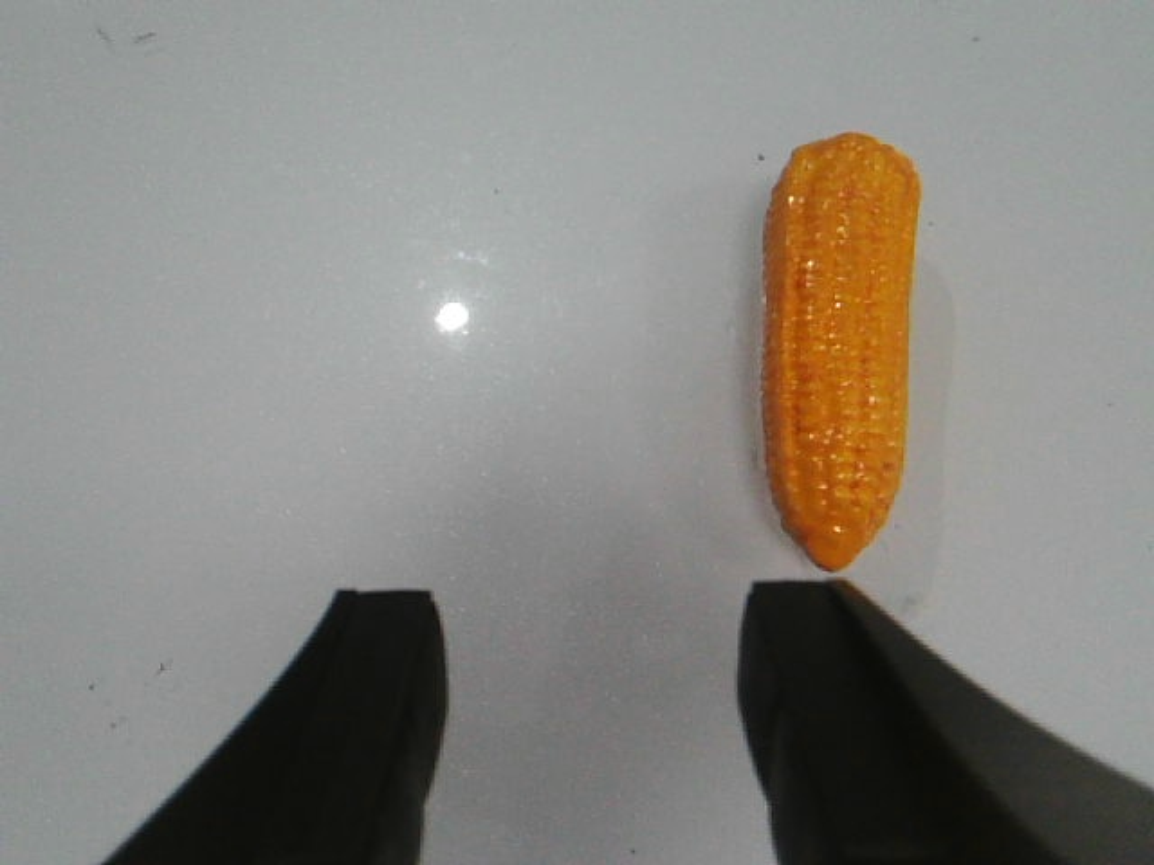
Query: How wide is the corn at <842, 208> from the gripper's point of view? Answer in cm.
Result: roughly 4.1 cm
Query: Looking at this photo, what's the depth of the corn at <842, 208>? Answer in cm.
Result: roughly 27.0 cm
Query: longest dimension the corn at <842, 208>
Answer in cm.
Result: roughly 13.5 cm
